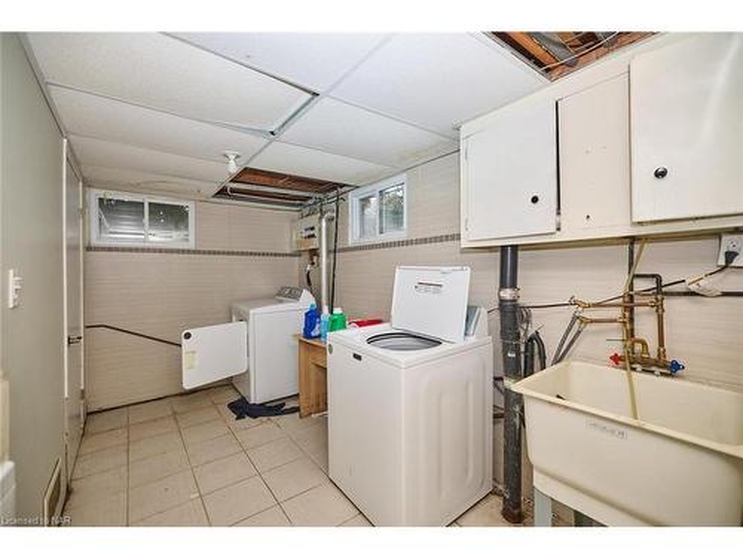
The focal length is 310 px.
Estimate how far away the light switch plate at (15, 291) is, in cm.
104.4
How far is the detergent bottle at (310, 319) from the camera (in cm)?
282.9
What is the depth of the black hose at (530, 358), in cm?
171.0
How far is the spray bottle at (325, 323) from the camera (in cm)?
263.3
